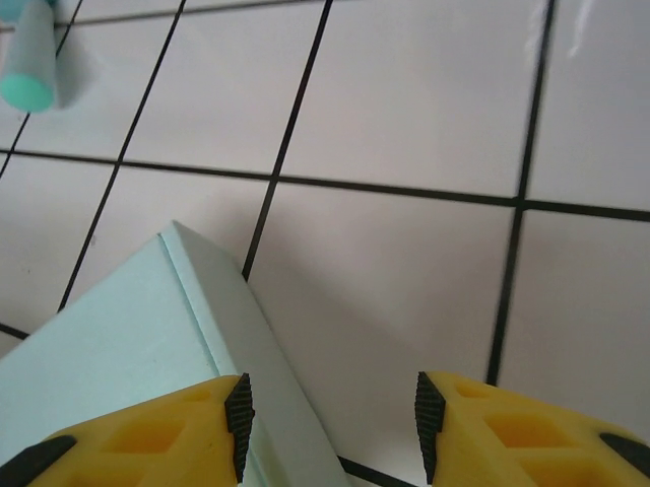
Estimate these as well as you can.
Along the camera's viewing axis, pixel (31, 106) is 9.1 inches out.
Along the camera's viewing axis, pixel (476, 217) is 5.6 inches out.
Along the camera's viewing axis, pixel (209, 32) is 8.8 inches out.
Along the camera's viewing axis, pixel (623, 357) is 4.6 inches out.
Along the camera's viewing axis, pixel (360, 457) is 5.2 inches out.
Along the camera's viewing axis, pixel (473, 335) is 5.2 inches out.
The real-world distance between pixel (473, 335) and pixel (476, 217) is approximately 1.6 inches.
